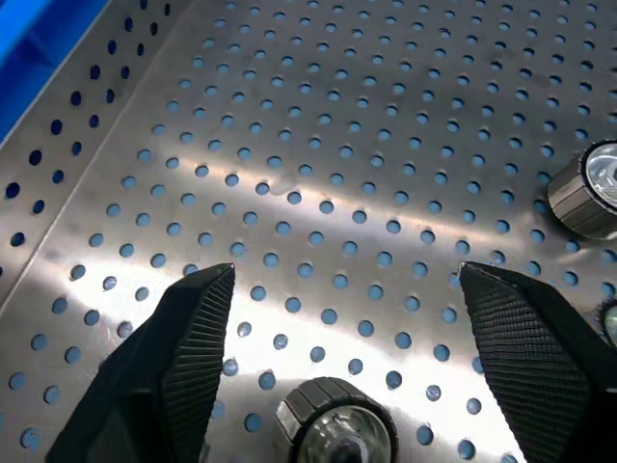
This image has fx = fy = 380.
<question>How far away does the surface at column 394, row 207 sit from the point where this was shot? Roughly is fine. Tell me briefly.</question>
<answer>Somewhere near 210 millimeters.</answer>
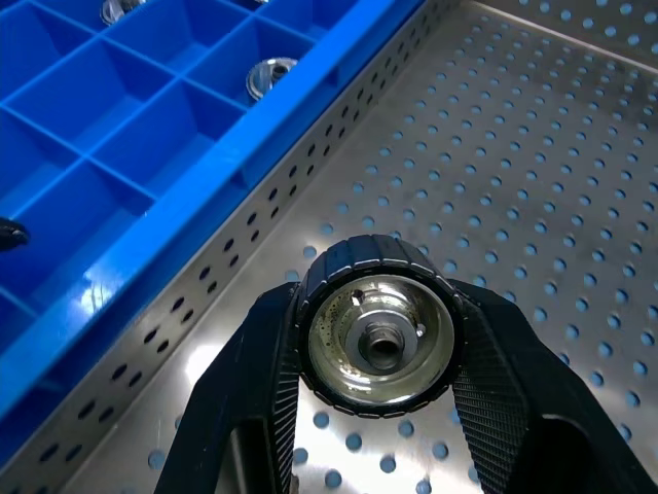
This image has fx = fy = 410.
<question>How far away does the metal roller at column 374, row 341 sit from the point where this was shot? Roughly is fine. Tell me briefly.</question>
<answer>Somewhere near 83 millimeters.</answer>
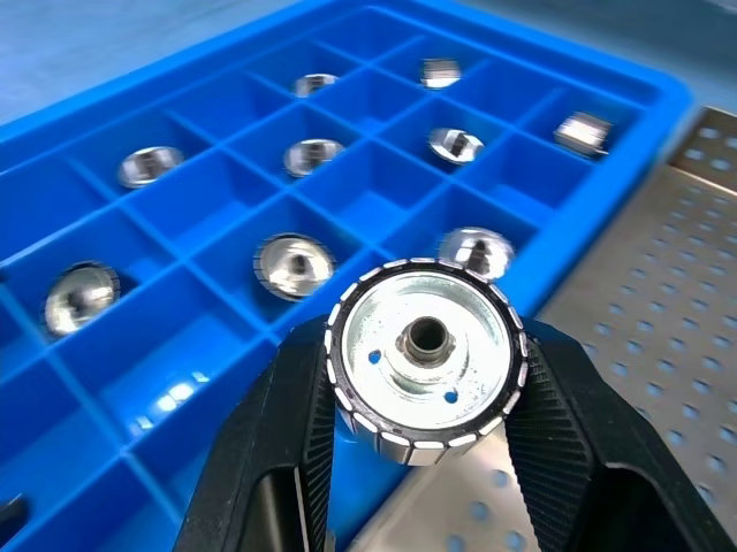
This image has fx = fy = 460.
<question>How far away does the metal roller at column 424, row 360 sit from the point where this was shot? Roughly is fine. Tell me briefly.</question>
<answer>Somewhere near 81 millimeters.</answer>
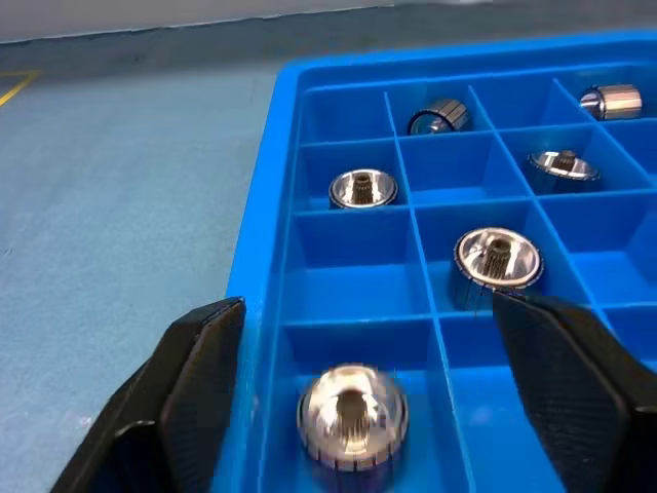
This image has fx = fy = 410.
<question>How far away does the roller at column 352, row 413 sit from the point where this was shot? Roughly is fine. Tell me briefly.</question>
<answer>Somewhere near 120 millimeters.</answer>
